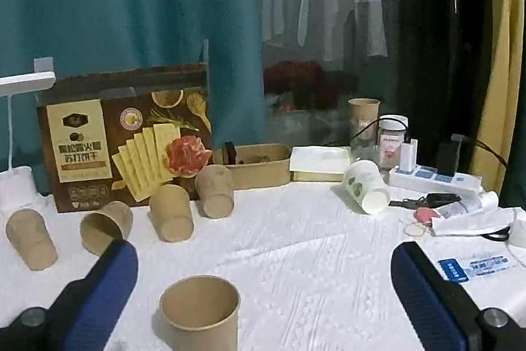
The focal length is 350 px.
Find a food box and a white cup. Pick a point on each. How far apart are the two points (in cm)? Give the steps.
Food box: pixel (120, 135), depth ≈ 62.2 cm
White cup: pixel (364, 182), depth ≈ 60.3 cm
Offset across the image ≈ 45.2 cm
Depth offset = 62.2 - 60.3 = 1.9 cm
Total distance = √(offset across the image² + depth offset²) = √(45.2² + 1.9²) = 45.2 cm
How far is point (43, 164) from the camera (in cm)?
70.8
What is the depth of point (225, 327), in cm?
27.7
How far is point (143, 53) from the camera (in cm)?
72.6
